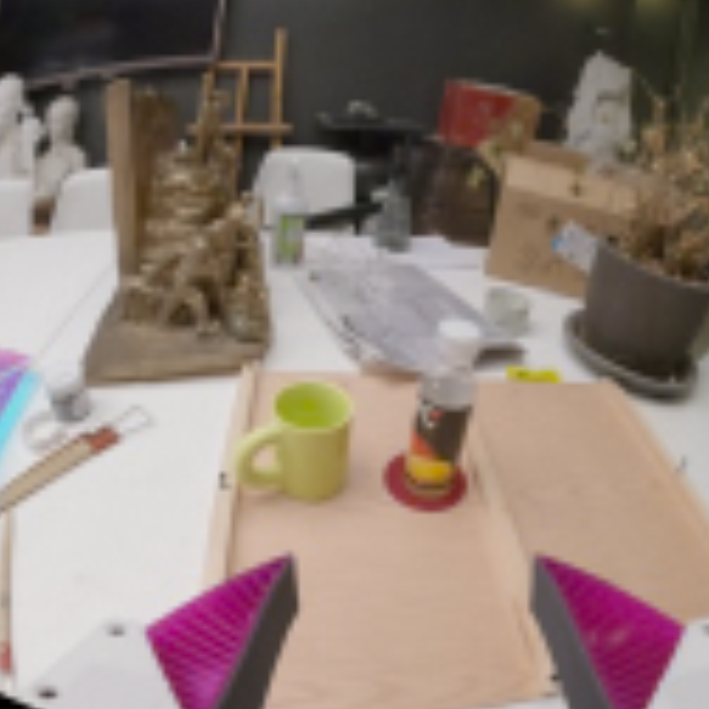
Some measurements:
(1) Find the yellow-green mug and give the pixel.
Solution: column 306, row 441
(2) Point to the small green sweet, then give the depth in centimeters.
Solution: not found
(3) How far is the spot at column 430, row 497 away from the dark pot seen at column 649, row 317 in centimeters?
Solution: about 45.8 centimeters
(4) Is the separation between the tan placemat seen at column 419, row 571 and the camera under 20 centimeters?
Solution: no
